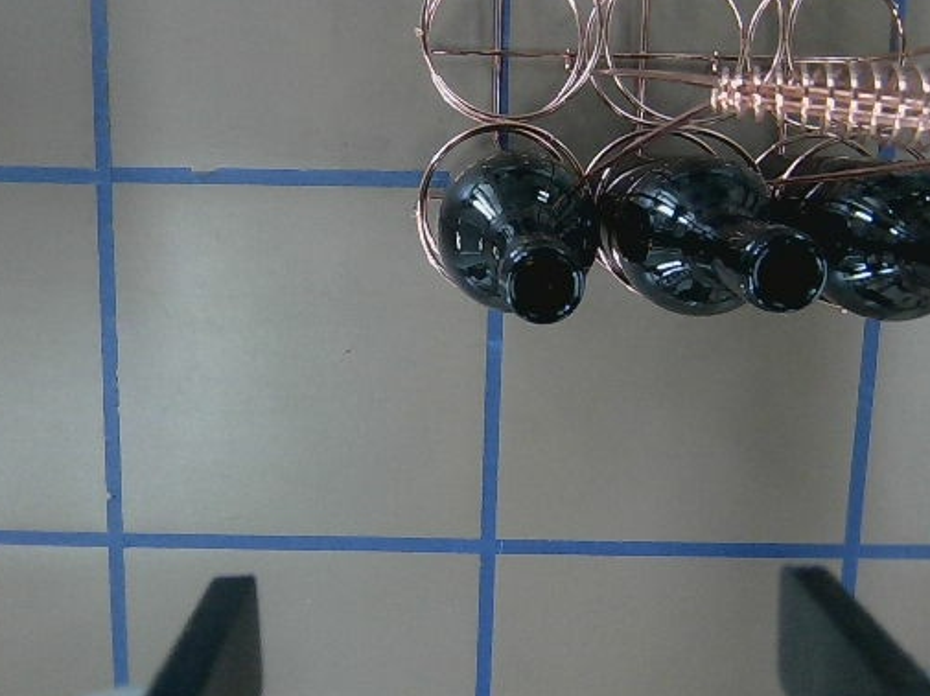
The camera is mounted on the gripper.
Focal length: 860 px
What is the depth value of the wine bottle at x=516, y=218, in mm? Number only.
350
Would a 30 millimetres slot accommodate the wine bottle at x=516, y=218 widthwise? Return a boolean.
false
